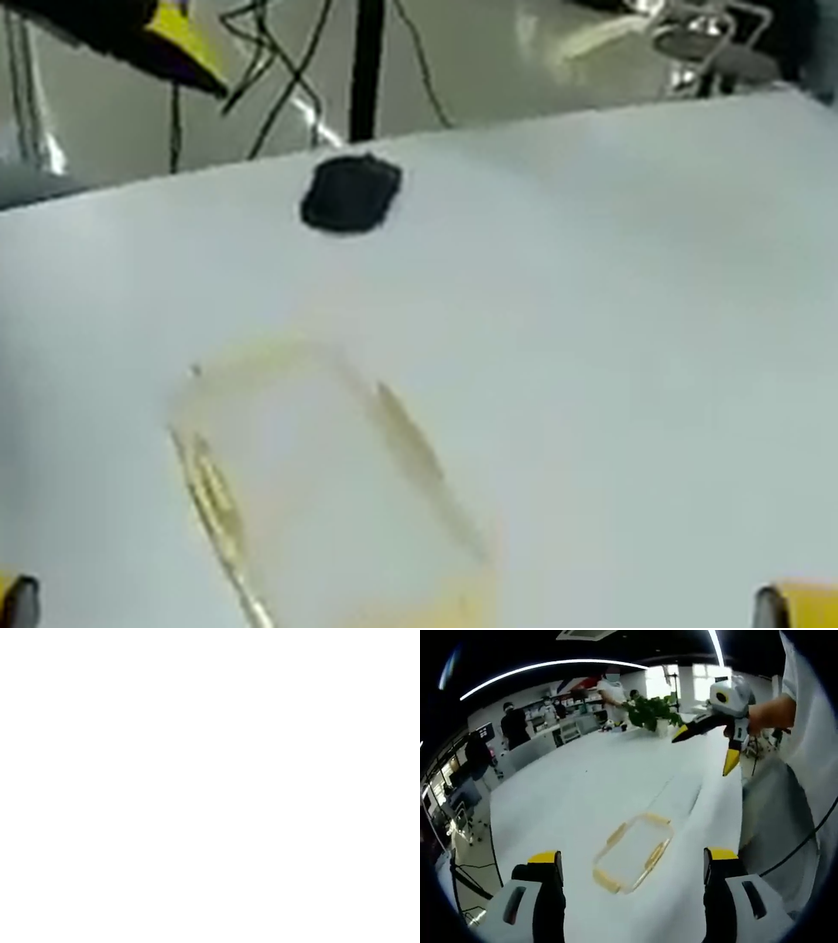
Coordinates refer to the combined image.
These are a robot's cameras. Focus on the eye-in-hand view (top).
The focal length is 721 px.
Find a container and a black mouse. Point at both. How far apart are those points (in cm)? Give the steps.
Container: pixel (329, 513), depth ≈ 31.6 cm
Black mouse: pixel (354, 192), depth ≈ 52.3 cm
Offset across the image ≈ 16.1 cm
Depth offset = 52.3 - 31.6 = 20.7 cm
Straight-line distance = √(offset across the image² + depth offset²) = √(16.1² + 20.7²) = 26.2 cm
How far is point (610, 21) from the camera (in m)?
4.152
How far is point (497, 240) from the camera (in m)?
0.529
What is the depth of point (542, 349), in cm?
42.9
